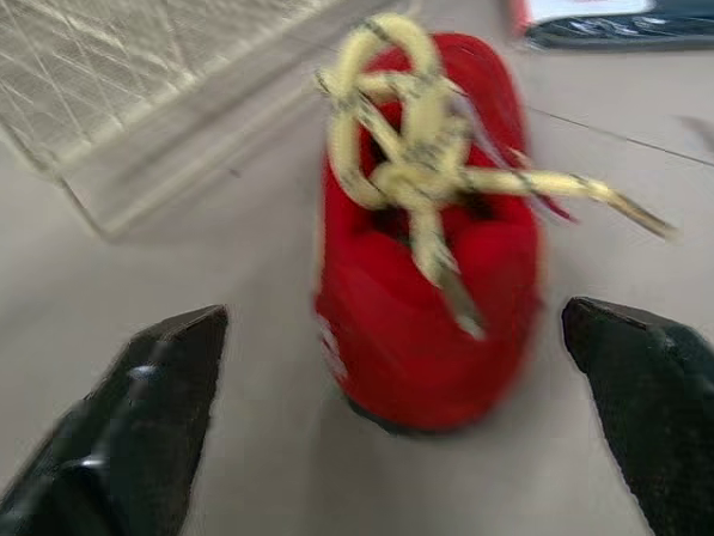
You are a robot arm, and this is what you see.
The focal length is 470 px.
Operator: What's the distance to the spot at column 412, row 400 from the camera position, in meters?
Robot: About 0.109 m.
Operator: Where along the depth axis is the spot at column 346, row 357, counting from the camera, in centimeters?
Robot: About 11.4 cm.
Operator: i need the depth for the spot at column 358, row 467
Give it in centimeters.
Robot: About 12.5 cm.
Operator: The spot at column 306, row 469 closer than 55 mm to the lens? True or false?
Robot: False.
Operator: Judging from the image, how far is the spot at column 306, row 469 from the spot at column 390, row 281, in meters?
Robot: About 0.059 m.
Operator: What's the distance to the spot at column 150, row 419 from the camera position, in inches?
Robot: About 2.5 in.
